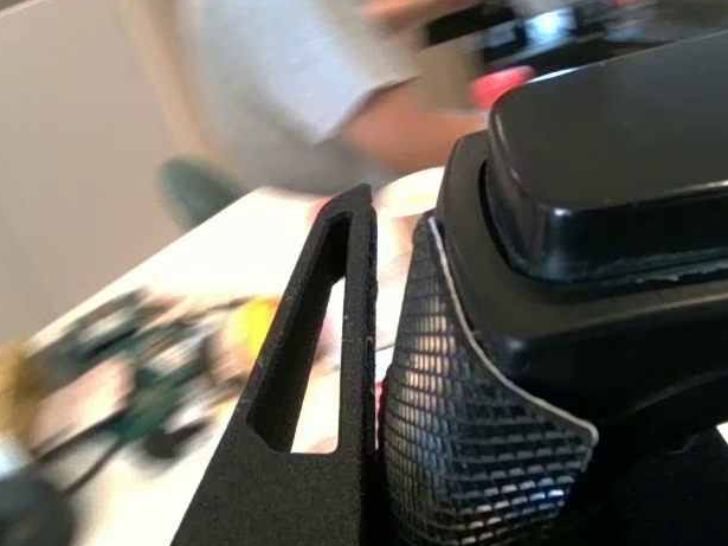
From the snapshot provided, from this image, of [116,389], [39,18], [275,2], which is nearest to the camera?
[116,389]

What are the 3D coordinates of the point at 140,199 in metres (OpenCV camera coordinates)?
(-0.626, -0.211, 2.196)

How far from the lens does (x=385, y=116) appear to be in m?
0.995

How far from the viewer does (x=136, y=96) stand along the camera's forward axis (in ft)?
7.040

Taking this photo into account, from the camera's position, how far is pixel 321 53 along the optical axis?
39.04 inches

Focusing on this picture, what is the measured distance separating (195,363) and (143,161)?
1.584 metres

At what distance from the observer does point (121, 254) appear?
85.60 inches

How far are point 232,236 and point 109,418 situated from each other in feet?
1.186

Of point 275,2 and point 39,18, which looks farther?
point 39,18

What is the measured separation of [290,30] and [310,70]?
57 millimetres

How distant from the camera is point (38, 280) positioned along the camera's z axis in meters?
2.018

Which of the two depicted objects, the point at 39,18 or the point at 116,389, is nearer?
the point at 116,389

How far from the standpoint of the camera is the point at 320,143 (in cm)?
105.1

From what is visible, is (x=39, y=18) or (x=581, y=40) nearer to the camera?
(x=581, y=40)

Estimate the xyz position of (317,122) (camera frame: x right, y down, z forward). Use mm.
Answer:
(-58, -200, 1019)

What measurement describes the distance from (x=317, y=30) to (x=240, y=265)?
322 mm

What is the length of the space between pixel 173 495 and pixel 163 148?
1.750 meters

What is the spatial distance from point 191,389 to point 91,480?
0.363 ft

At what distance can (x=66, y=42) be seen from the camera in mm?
1990

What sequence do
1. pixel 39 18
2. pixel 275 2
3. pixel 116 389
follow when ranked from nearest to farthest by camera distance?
pixel 116 389, pixel 275 2, pixel 39 18

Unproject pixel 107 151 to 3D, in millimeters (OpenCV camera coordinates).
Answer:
(-690, -333, 2102)

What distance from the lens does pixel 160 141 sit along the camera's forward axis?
221.4 centimetres

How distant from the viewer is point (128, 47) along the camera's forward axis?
83.24 inches
